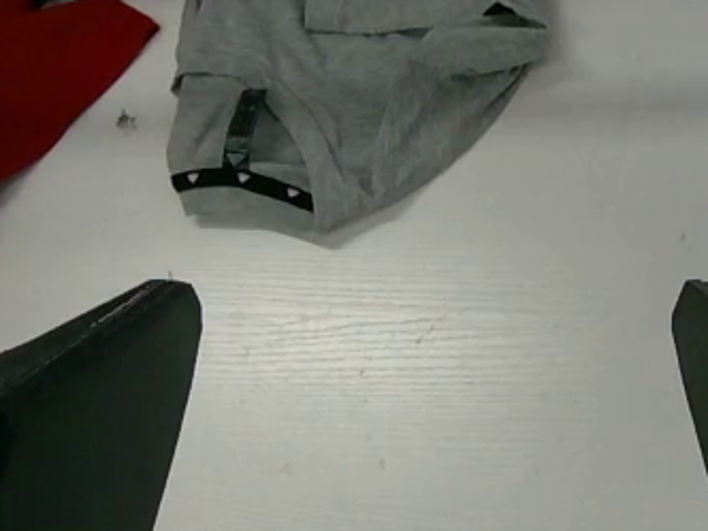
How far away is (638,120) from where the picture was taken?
1.548 ft

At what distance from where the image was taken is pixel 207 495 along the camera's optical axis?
475 millimetres

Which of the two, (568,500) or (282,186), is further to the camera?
(282,186)

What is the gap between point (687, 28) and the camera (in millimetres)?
482

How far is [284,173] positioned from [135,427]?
1.311 feet

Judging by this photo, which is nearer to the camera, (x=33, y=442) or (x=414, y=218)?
(x=33, y=442)

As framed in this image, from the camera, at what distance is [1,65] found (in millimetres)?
623

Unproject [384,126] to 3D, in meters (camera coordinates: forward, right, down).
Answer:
(0.509, 0.019, -0.085)

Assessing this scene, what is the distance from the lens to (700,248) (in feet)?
1.426

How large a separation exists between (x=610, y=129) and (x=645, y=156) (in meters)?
0.027

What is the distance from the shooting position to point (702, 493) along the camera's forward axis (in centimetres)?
39.4

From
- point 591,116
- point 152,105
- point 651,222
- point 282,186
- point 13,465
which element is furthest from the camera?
point 152,105

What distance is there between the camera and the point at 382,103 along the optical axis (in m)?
0.529

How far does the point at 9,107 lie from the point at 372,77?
10.60 inches

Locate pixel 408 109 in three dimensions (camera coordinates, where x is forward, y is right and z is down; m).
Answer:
(0.510, 0.034, -0.096)

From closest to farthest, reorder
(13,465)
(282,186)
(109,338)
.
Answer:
(13,465) < (109,338) < (282,186)

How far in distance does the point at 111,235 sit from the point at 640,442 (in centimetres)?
34.9

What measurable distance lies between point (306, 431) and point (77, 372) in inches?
14.51

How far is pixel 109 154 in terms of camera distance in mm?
587

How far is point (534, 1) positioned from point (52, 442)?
470 millimetres

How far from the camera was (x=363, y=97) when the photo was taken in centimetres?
53.7

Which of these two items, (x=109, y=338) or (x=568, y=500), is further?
(x=568, y=500)

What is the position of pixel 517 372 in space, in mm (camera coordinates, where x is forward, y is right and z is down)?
(444, 86, 56)
